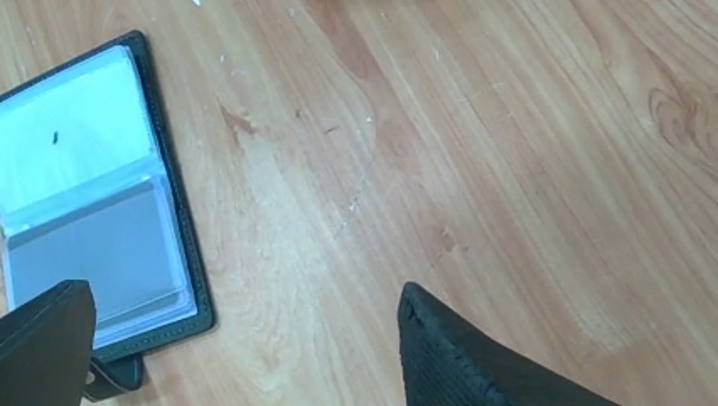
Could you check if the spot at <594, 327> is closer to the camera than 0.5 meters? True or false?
True.
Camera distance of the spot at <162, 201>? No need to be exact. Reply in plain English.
Looks like 0.33 meters.
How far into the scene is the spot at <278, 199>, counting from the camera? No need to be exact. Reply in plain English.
About 0.33 meters.
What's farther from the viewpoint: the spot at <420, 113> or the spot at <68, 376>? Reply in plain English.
The spot at <420, 113> is further.
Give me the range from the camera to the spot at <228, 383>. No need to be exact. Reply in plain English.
Somewhere near 0.31 meters.
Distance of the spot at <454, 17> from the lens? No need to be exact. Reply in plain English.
That's 0.33 meters.
